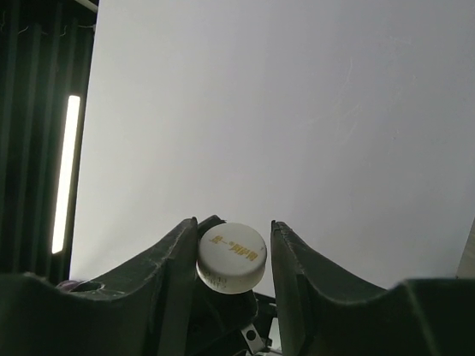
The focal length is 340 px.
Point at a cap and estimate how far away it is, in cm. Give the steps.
Location: (232, 255)
Endpoints: (228, 293), (235, 222)
Size in the image = sqrt((235 - 228)**2 + (293 - 222)**2) = 71 px
Physical size ~ 3.2 cm
Distance = focal length * physical size / size in the image = 340 * 3.2 / 71 = 15.3 cm
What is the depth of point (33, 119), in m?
2.110
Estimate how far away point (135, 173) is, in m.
0.869
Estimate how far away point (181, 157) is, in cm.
83.7
